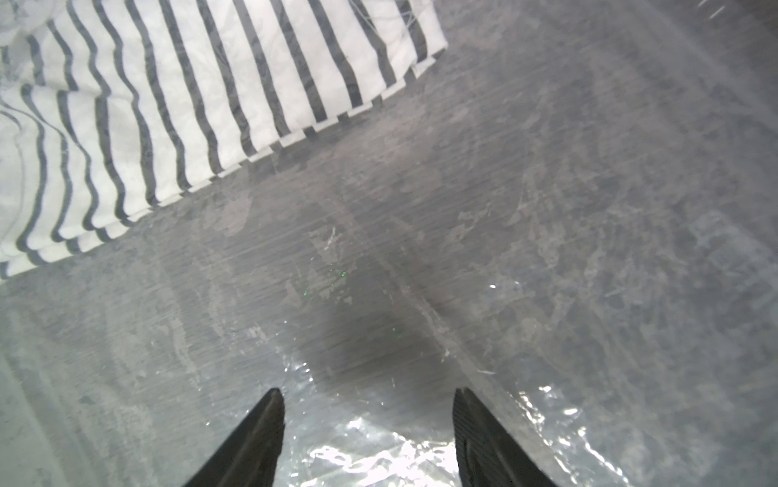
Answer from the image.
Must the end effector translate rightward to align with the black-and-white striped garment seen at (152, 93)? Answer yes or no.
No.
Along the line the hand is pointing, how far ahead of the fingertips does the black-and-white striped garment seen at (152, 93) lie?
The black-and-white striped garment seen at (152, 93) is 10.2 cm ahead.
